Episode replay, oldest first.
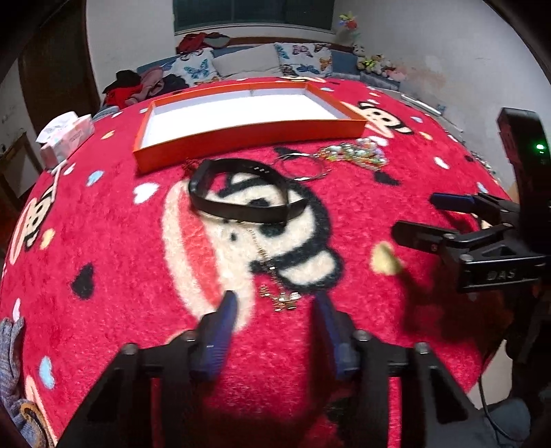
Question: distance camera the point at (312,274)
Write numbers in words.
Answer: fourteen centimetres

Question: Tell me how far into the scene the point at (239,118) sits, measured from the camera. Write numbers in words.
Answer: twenty-seven centimetres

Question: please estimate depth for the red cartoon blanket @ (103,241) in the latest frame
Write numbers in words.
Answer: fourteen centimetres

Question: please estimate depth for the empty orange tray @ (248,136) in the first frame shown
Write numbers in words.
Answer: twenty-one centimetres

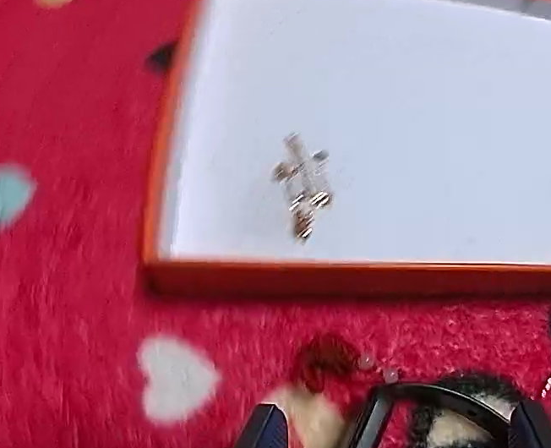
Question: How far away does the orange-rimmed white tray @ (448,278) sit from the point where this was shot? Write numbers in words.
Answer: eighteen centimetres

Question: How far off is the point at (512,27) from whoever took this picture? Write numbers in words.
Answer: twenty-seven centimetres

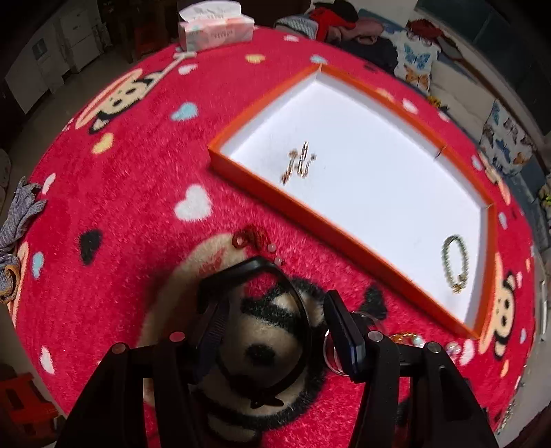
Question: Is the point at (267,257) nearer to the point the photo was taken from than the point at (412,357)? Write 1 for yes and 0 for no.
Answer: 0

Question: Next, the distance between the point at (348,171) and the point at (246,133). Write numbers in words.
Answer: ten centimetres

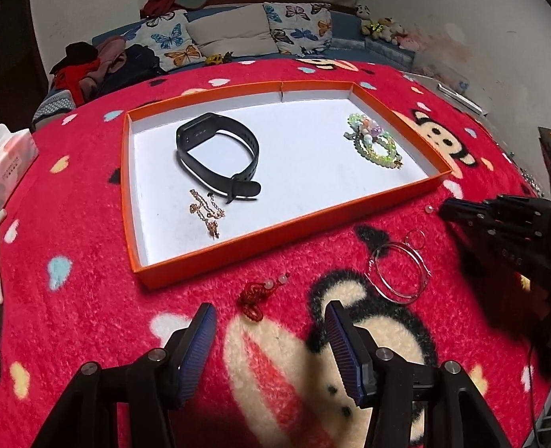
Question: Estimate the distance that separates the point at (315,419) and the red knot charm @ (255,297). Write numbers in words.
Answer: eight centimetres

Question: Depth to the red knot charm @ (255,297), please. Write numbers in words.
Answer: fourteen centimetres

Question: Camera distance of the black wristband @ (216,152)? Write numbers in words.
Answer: twenty-one centimetres

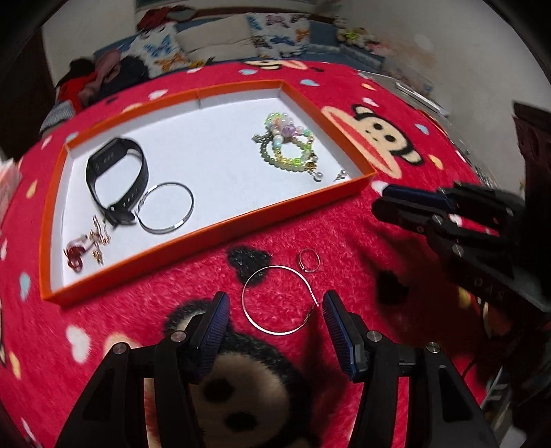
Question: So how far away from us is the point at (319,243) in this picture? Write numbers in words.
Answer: sixteen centimetres

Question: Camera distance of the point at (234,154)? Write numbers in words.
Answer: nineteen centimetres

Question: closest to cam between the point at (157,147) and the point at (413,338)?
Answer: the point at (413,338)

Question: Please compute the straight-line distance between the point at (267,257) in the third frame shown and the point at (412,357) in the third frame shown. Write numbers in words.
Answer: eleven centimetres

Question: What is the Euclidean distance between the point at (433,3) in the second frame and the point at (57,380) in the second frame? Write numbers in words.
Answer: twenty-seven centimetres

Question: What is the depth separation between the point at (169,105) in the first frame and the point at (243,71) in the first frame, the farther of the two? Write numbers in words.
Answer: one hundred six centimetres

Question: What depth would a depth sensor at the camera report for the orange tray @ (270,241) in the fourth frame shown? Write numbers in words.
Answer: fifteen centimetres

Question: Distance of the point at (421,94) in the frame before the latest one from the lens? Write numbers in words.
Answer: forty-one centimetres

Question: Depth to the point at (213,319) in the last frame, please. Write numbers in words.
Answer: nine centimetres

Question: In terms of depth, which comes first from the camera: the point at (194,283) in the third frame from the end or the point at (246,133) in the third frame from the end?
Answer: the point at (194,283) in the third frame from the end

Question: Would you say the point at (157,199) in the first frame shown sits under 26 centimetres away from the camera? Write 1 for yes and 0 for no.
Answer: 1

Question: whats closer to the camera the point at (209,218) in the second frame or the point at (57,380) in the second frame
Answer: the point at (57,380) in the second frame

